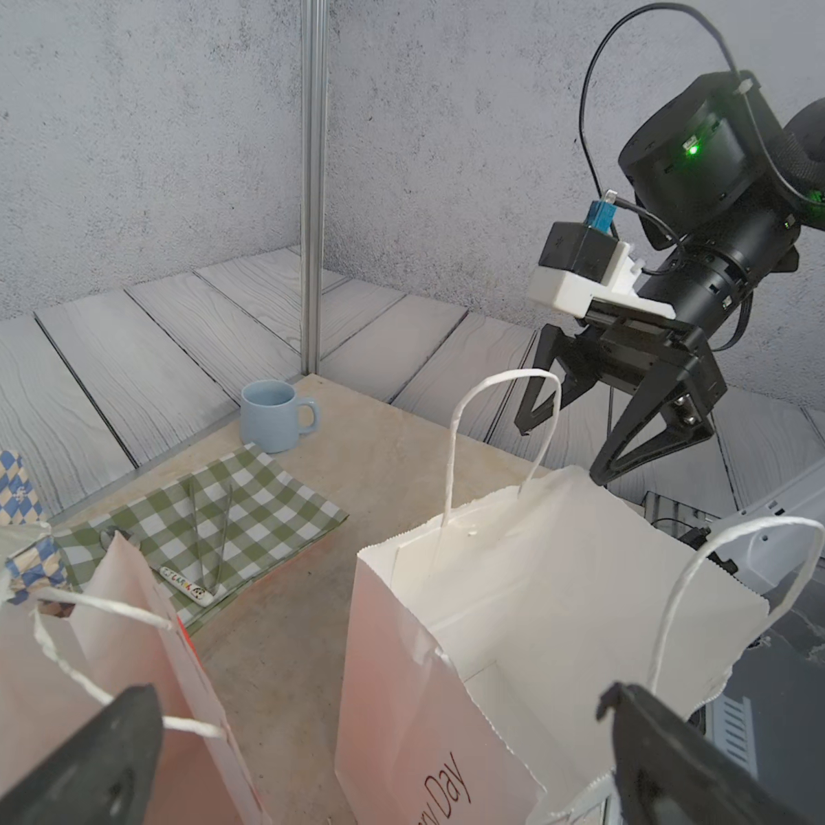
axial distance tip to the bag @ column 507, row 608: 25.6 centimeters
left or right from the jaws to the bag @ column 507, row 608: Right
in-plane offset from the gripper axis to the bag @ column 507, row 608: Right: 12.8 centimeters and down: 23.9 centimeters
